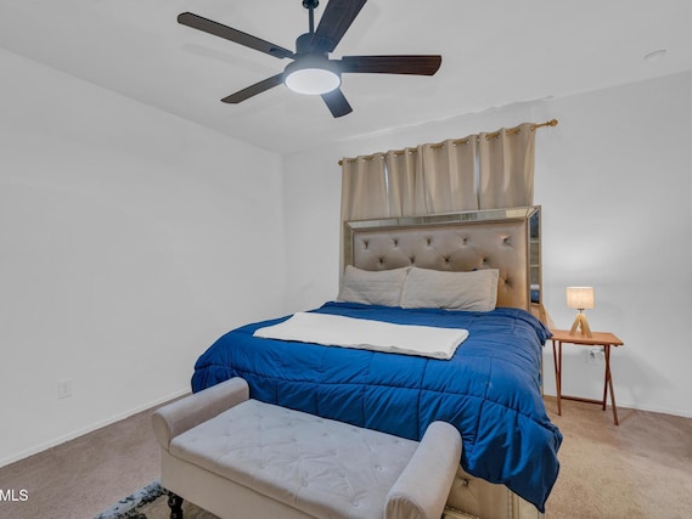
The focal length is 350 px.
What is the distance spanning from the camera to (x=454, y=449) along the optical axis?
46.1 inches

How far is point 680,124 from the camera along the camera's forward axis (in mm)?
2558

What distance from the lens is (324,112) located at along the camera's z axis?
3021mm

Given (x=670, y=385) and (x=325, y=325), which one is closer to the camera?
(x=325, y=325)

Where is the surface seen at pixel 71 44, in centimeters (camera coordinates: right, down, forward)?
(-161, -126, 195)

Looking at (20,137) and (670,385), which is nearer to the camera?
(20,137)

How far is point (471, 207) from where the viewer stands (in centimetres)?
310

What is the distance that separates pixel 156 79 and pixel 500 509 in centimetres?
305

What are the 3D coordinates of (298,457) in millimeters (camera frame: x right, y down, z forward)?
(-173, 711, 1241)

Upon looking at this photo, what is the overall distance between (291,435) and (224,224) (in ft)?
8.15

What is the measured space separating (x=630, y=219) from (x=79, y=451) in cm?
406

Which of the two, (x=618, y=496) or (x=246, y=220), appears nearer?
(x=618, y=496)

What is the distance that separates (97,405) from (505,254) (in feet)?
10.7

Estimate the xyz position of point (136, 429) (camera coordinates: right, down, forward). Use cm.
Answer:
(-145, 118, 234)

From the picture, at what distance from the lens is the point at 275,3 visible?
1691 millimetres

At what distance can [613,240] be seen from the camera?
8.93 feet

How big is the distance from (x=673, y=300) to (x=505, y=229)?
47.3 inches

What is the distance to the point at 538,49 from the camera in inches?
85.6

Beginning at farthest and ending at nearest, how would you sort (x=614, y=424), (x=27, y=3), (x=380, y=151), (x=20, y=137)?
(x=380, y=151), (x=614, y=424), (x=20, y=137), (x=27, y=3)

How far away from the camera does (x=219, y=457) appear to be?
126 cm

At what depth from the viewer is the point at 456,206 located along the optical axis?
3152 millimetres

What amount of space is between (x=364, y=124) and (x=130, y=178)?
6.82 ft

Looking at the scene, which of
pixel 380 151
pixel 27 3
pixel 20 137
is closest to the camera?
pixel 27 3
